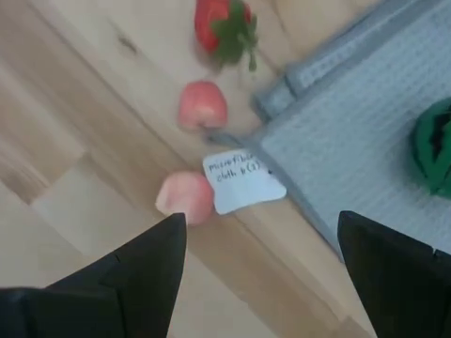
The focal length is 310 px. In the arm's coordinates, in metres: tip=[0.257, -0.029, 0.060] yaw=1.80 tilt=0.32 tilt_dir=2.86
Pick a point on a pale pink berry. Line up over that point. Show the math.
Pale pink berry: at (186, 195)
Where the gripper would land: (230, 189)
Error right in the image ≈ -0.026 m
Error up in the image ≈ -0.003 m
Image right, in the arm's axes = (cos(yaw), sin(yaw)) = (cos(1.80), sin(1.80)) = (-0.227, 0.974)
Image up, in the arm's axes = (-sin(yaw), cos(yaw)) = (-0.974, -0.227)
Move = error right × image right + error up × image up = -0.026 × (-0.227, 0.974) + (-0.003) × (-0.974, -0.227) = (0.009, -0.025) m
New position = tip + move = (0.257, -0.029) + (0.009, -0.025) = (0.266, -0.054) m
Length of the move = √(0.009² + (-0.025)²) = 0.027 m
Lined up to begin with (within 0.02 m)? 0.027 ≥ 0.02, so no
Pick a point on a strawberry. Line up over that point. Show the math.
Strawberry: at (225, 19)
Where the gripper would land: (230, 189)
Error right in the image ≈ -0.006 m
Error up in the image ≈ 0.094 m
Image right, in the arm's axes = (cos(yaw), sin(yaw)) = (cos(1.80), sin(1.80)) = (-0.227, 0.974)
Image up, in the arm's axes = (-sin(yaw), cos(yaw)) = (-0.974, -0.227)
Move = error right × image right + error up × image up = -0.006 × (-0.227, 0.974) + 0.094 × (-0.974, -0.227) = (-0.090, -0.027) m
New position = tip + move = (0.257, -0.029) + (-0.090, -0.027) = (0.167, -0.056) m
Length of the move = √((-0.090)² + (-0.027)²) = 0.094 m
Lined up to begin with (within 0.02 m)? 0.094 ≥ 0.02, so no
